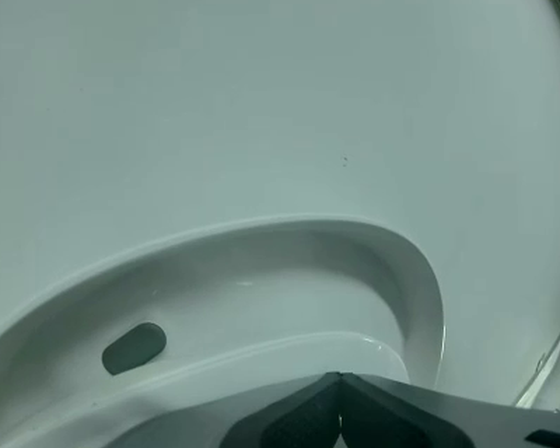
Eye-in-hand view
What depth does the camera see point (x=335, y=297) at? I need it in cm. 15.2 cm.
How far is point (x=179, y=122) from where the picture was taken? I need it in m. 0.121 m.
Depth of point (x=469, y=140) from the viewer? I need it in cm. 17.8 cm.
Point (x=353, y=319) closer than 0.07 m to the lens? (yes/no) No.
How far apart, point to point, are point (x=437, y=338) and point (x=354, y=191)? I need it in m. 0.181 m.
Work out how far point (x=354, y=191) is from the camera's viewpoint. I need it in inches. 5.9 in.
